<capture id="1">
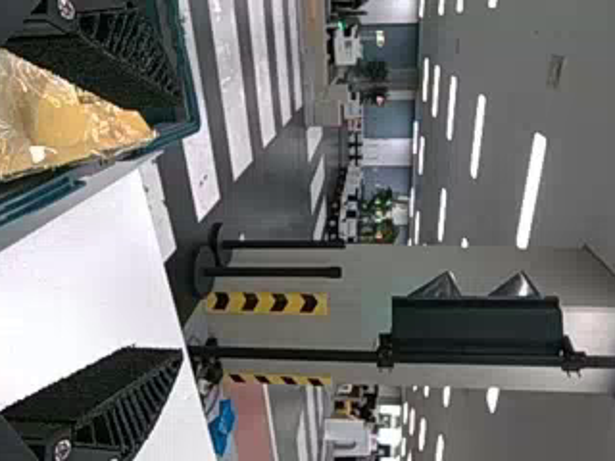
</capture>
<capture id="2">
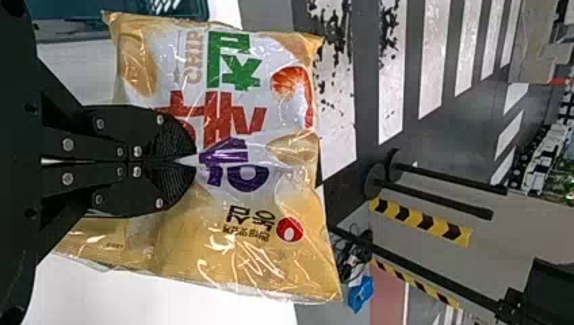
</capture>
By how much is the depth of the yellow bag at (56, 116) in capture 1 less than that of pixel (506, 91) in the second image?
16.3 feet

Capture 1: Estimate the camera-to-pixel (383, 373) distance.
8.9 feet

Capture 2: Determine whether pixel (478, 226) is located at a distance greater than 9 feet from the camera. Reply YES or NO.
NO

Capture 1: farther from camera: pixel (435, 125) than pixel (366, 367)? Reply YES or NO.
YES

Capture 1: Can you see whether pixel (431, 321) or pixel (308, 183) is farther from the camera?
pixel (308, 183)

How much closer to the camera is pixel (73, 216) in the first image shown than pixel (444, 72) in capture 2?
8.5 feet

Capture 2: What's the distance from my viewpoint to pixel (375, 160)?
8.1 feet

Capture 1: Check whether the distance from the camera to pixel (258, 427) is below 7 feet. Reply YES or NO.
NO

